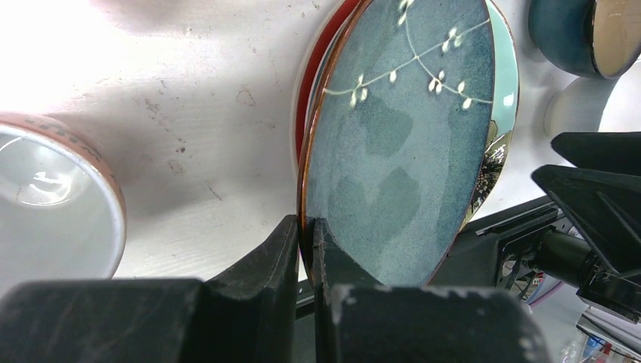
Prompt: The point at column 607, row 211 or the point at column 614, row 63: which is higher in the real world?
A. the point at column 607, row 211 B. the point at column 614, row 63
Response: A. the point at column 607, row 211

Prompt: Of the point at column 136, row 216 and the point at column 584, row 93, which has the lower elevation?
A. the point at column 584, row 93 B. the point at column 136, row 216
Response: B. the point at column 136, row 216

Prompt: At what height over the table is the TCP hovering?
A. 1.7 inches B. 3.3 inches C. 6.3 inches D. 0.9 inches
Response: B. 3.3 inches

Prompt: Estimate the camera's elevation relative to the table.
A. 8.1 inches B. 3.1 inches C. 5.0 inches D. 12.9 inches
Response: A. 8.1 inches

